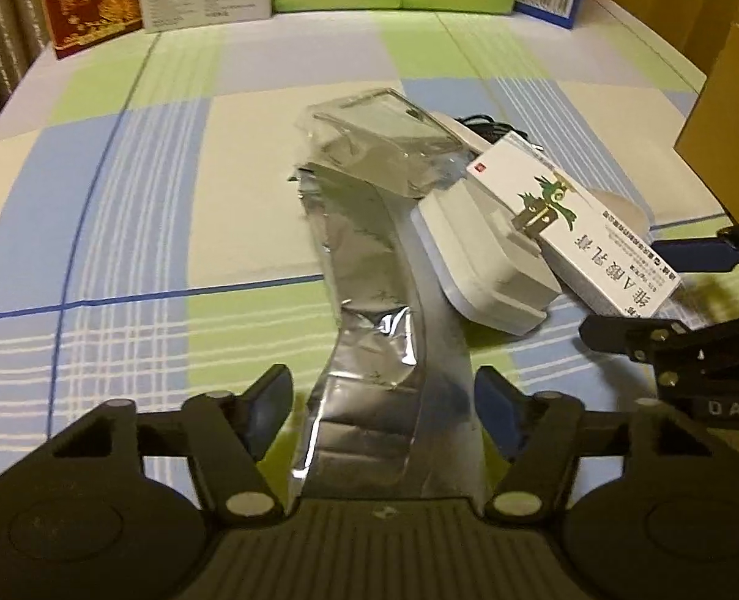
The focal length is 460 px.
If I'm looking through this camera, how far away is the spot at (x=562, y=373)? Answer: 20.1 cm
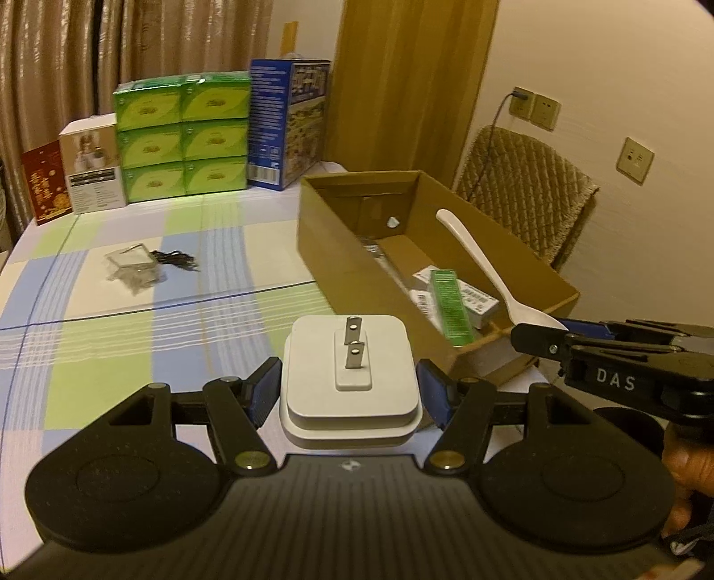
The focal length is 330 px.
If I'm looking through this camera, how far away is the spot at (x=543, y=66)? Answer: 66.7 cm
